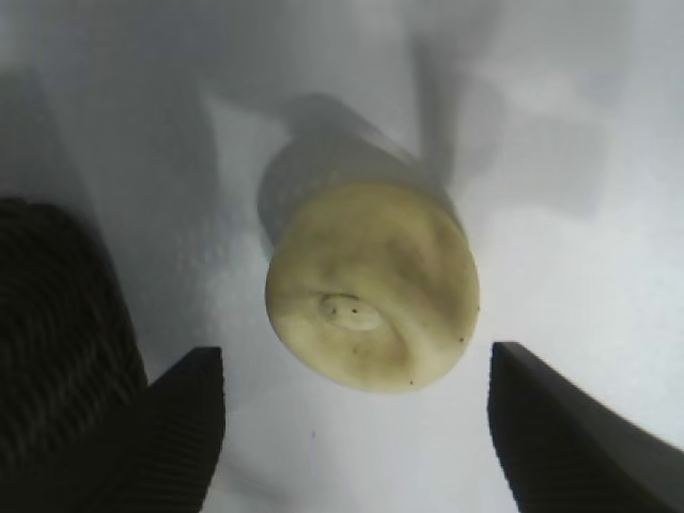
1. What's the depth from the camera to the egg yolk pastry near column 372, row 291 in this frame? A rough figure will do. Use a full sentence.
The depth at the egg yolk pastry near column 372, row 291 is 137 millimeters.
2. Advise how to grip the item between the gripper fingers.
Gently, by its sides, without squeezing hard.
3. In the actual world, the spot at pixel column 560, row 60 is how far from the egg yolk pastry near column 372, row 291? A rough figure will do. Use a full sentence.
The segment joining the spot at pixel column 560, row 60 and the egg yolk pastry near column 372, row 291 has a length of 75 millimeters.
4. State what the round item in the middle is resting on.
The round yellowish item is resting on a pale, shiny surface.
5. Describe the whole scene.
A round, yellowish item that looks like a pastry or bun sits on a pale, reflective surface. Two dark gripper fingers reach in from the bottom corners, and a dark, ridged object is at the left edge. The image is rather blurry.
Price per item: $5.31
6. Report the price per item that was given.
The price per item is $5.31.
